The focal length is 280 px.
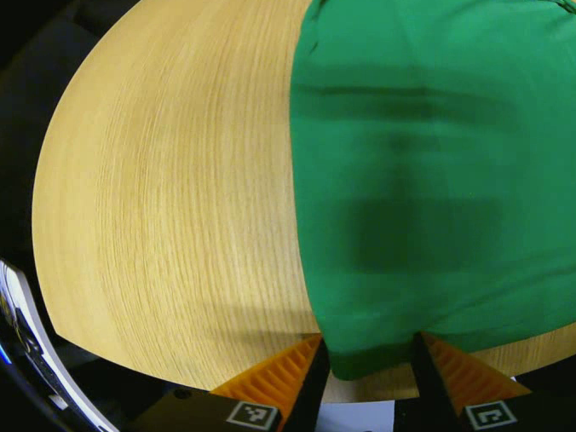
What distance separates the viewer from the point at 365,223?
140mm

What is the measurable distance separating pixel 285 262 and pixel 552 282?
0.558ft

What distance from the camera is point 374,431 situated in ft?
3.104

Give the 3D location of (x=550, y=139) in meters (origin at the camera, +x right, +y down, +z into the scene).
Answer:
(0.164, -0.064, 0.110)

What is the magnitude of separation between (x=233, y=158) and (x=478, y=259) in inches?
6.30

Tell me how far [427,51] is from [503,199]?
0.124 m

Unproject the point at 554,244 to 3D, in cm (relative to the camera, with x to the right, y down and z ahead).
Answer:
(16.0, 1.9, 10.7)

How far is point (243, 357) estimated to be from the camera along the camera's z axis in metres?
0.161

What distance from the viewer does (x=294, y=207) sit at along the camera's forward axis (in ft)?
0.498

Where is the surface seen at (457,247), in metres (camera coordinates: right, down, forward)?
(0.091, 0.019, 0.126)

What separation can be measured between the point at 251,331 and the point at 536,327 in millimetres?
189

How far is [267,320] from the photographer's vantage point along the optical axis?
0.510 ft

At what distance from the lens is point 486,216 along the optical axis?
0.400 feet

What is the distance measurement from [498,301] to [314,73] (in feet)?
0.645

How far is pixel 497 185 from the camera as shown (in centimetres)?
12.1

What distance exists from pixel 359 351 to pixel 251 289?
0.075m

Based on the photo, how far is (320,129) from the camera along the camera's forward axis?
15.0cm

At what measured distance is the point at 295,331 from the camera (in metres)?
0.150
